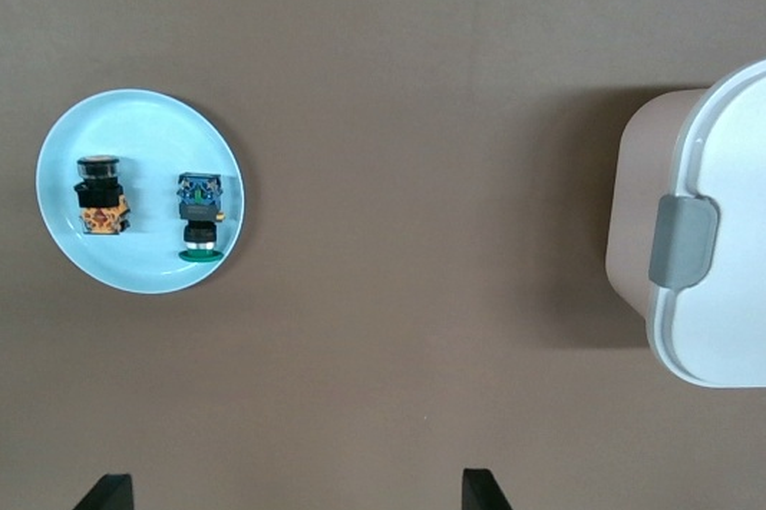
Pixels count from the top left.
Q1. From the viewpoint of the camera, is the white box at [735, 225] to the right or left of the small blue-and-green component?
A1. right

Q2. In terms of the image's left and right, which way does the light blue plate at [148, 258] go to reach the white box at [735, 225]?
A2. right

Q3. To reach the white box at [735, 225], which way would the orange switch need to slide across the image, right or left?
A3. right

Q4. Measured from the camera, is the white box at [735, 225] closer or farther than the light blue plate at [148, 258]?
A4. closer

